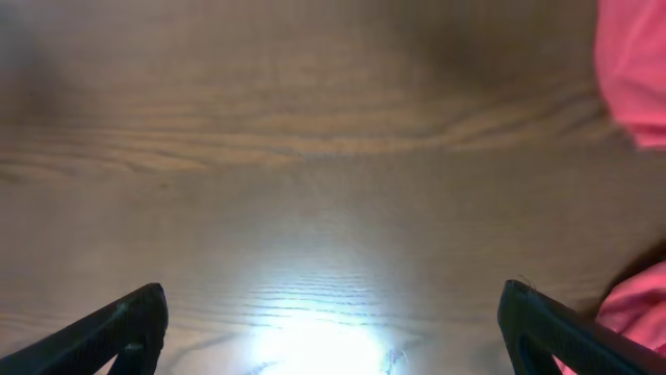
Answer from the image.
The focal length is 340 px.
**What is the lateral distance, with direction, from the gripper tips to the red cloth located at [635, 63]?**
10.8 inches to the right

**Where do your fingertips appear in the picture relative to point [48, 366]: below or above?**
above

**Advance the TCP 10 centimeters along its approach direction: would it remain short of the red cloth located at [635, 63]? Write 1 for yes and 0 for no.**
1

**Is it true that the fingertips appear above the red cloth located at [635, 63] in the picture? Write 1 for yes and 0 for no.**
0

